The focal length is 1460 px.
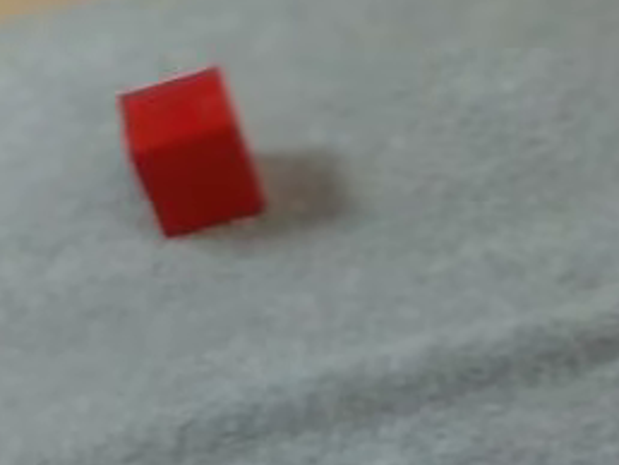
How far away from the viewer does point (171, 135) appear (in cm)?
50.4

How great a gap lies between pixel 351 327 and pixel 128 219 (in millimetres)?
111

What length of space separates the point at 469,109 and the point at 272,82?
0.086 metres

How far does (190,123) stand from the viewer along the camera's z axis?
0.507m

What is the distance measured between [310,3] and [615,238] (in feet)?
0.693

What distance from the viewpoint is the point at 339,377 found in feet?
1.482

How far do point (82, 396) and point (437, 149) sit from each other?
0.518ft

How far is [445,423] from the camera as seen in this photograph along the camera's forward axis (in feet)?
1.402

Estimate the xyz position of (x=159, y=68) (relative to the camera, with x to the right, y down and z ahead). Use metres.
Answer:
(-0.061, -0.067, 0.616)

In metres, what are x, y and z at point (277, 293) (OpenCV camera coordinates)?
(-0.011, 0.020, 0.490)

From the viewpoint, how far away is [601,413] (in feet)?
1.366

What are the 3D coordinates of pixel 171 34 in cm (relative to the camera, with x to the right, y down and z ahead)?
(-5.8, -8.3, 63.6)

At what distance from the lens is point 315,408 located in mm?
444

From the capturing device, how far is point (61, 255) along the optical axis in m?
0.530

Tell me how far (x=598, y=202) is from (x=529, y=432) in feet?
0.350

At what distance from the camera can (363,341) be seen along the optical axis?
0.463m

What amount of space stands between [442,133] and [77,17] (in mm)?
201

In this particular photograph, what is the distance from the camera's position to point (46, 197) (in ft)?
1.836
